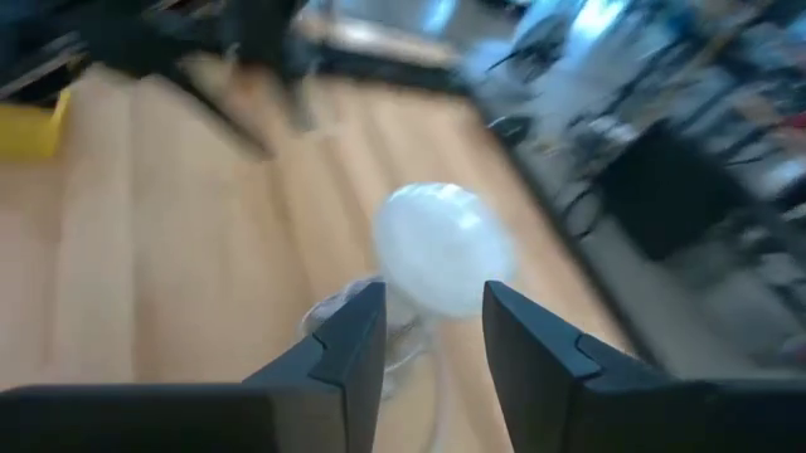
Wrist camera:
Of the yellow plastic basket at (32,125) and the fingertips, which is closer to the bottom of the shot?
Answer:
The fingertips
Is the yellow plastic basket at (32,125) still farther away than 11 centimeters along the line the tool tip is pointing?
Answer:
Yes
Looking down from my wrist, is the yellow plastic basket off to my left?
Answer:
Yes
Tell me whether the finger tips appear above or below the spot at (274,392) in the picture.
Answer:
Above
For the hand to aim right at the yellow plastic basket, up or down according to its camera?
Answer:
Up
